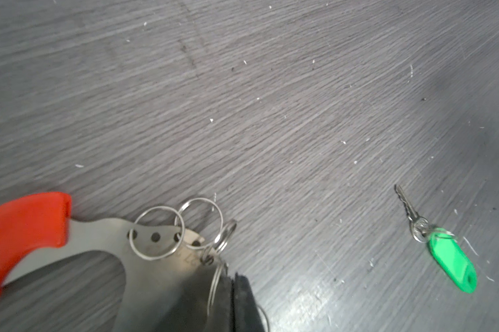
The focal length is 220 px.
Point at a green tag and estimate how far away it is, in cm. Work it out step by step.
Location: (447, 253)
Opposite edges: (433, 229), (472, 292)
Apparent size = √((472 − 433)² + (292 − 229)²) = 74 px
Actual size ≈ 5.2 cm
Distance from the camera = focal length × actual size / apparent size = 220 × 5.2 / 74 = 15.5 cm
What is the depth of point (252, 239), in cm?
11.8
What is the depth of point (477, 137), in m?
0.20
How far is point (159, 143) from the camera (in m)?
0.11
